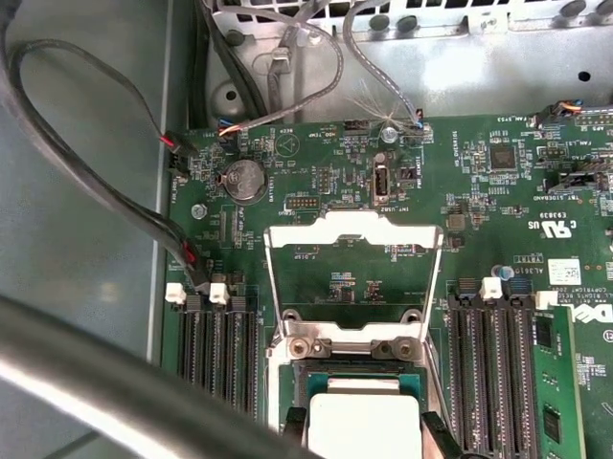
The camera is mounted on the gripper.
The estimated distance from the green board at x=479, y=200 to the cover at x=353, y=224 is 8.0 cm.
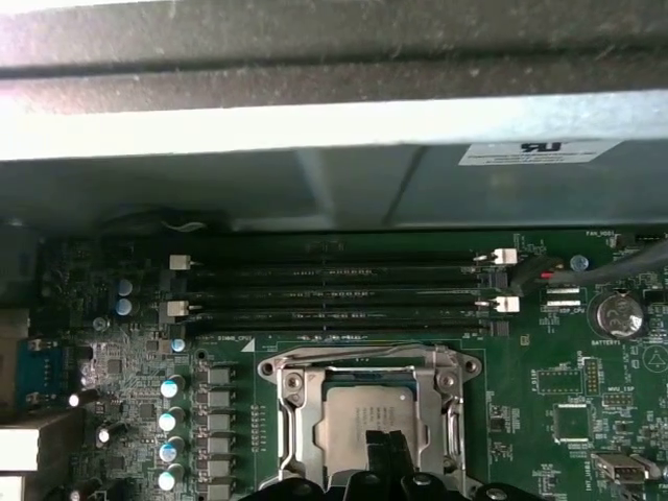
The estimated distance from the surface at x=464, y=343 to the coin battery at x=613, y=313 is 6.7 cm.
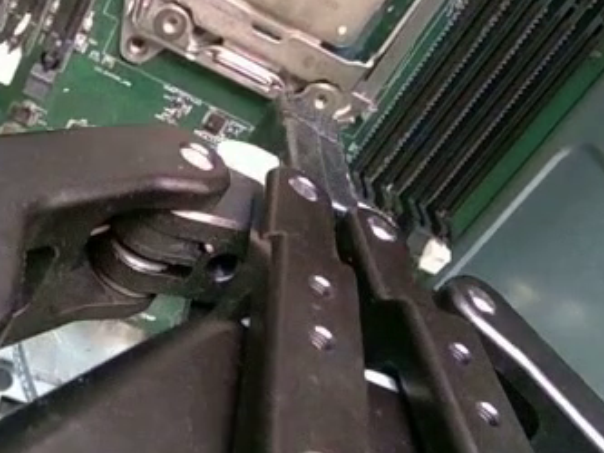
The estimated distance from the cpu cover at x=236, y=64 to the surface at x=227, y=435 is 13.5 cm.
